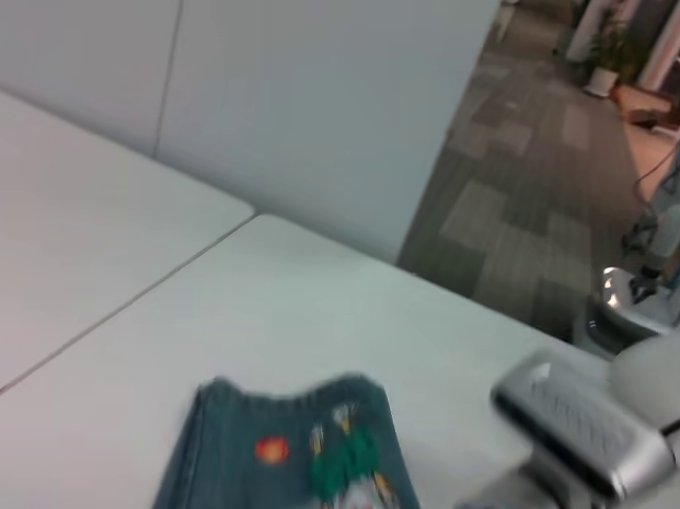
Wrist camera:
(1) At what distance from the camera does the grey floor seen at (x=508, y=226) appear? (Unit: cm) Answer in JSON.
Solution: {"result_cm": 306.7}
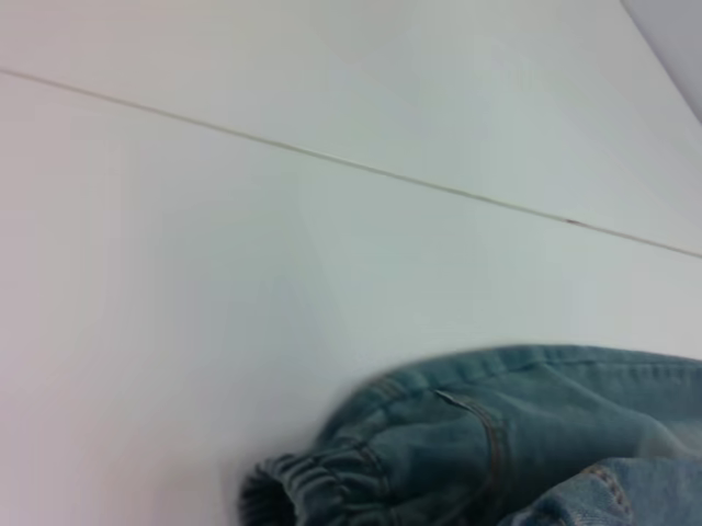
(2) At what distance from the camera does the spot at (x=384, y=147) appear? (Unit: cm) Answer in JSON.
Solution: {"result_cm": 45.7}
